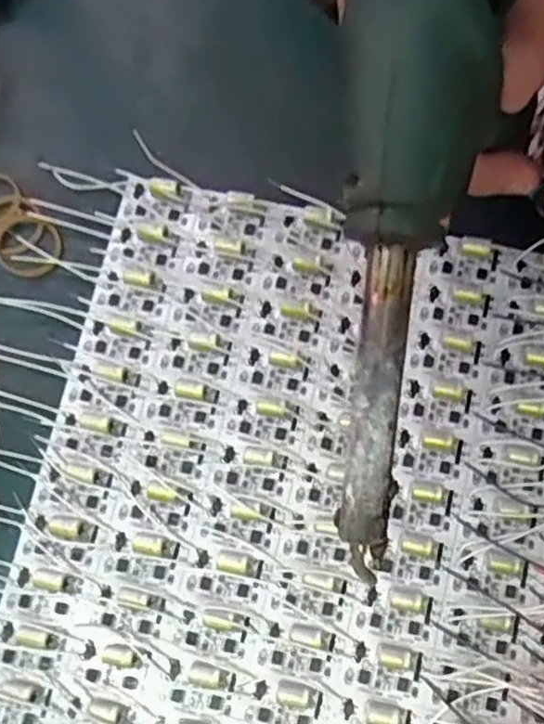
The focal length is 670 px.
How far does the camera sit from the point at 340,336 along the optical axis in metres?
0.298

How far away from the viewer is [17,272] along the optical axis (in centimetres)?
32.3

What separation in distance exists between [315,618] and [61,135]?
0.249 meters

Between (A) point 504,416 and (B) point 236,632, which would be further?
(A) point 504,416

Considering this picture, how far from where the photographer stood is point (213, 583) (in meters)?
0.257

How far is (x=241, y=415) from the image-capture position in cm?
28.6

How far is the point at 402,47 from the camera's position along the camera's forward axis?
17.6 centimetres

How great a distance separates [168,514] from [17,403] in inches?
3.21

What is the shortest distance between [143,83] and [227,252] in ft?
0.333

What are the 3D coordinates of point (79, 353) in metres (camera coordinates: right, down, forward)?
(-0.082, 0.001, 0.305)

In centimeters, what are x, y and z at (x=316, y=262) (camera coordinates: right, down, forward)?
(2.1, -3.8, 30.6)

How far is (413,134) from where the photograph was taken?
7.00 inches

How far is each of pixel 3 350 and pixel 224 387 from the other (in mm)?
96

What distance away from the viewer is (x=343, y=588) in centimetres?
25.0

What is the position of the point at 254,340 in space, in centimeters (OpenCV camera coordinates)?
(-0.6, -0.5, 30.0)

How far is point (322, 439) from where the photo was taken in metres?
0.278

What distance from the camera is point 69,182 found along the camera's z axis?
1.082 ft

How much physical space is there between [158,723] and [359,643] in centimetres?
8.5

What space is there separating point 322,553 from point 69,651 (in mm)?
109

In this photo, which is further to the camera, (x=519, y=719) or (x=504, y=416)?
(x=504, y=416)
